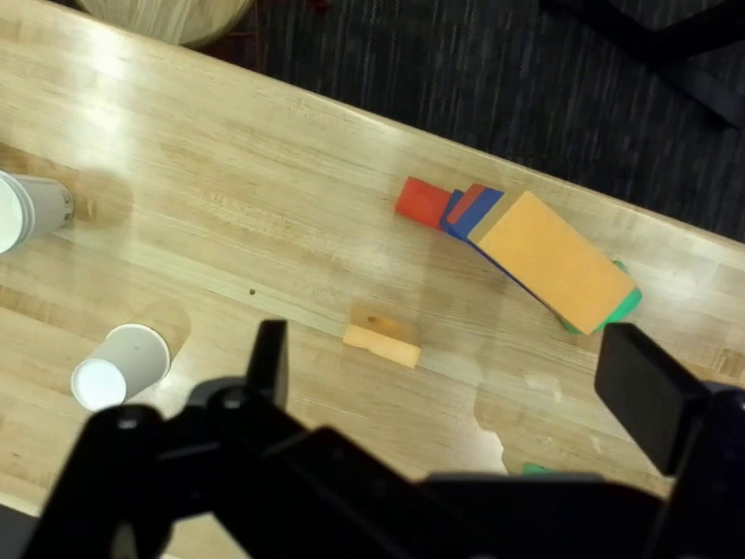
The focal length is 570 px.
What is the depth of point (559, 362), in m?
0.62
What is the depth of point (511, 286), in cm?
60.9
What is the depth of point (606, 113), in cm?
146.1
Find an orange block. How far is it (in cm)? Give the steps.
Location: (523, 235)
Endpoints: (527, 289), (577, 231)
Size in pixels = √((577 - 527)² + (289 - 231)²) = 77 px
Physical size ≈ 3.7 cm
Depth = focal length × physical size / size in pixels = 570 × 3.7 / 77 = 27.4 cm
